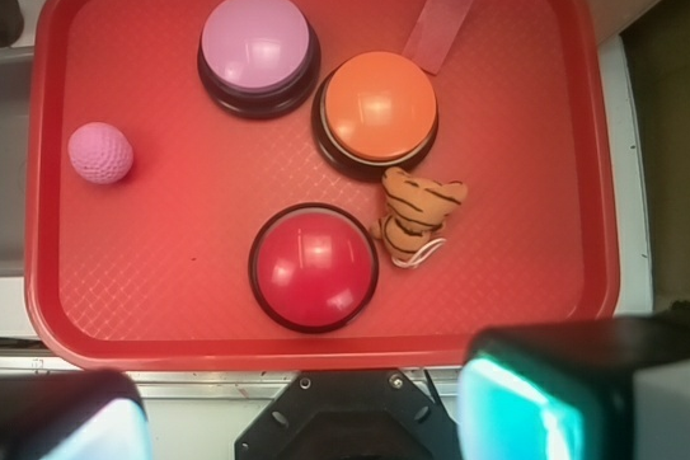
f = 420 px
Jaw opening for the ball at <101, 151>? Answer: 40 millimeters
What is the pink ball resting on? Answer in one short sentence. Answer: It is resting on a red tray.
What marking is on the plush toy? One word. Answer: Stripes
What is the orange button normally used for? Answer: Being pressed
